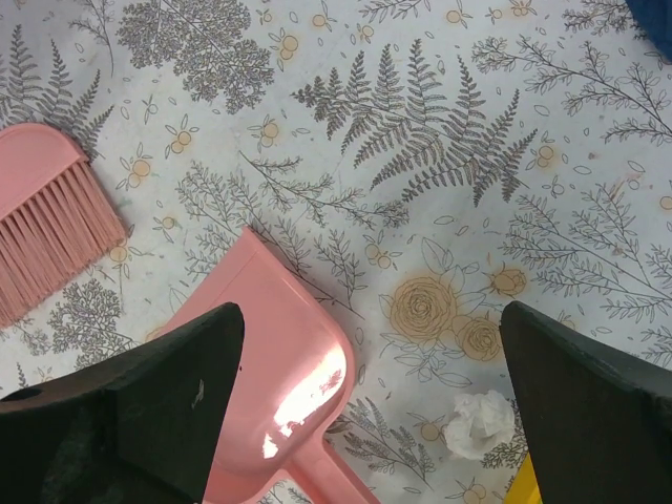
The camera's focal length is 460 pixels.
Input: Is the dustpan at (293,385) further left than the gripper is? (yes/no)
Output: yes
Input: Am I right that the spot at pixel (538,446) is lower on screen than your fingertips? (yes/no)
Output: yes
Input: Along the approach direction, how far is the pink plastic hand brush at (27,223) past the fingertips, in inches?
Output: 5.3
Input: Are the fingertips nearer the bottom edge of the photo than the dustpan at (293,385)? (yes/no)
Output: no
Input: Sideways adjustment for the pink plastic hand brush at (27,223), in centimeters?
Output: 23.9 to the left
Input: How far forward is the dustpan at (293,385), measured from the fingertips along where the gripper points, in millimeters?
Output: 43
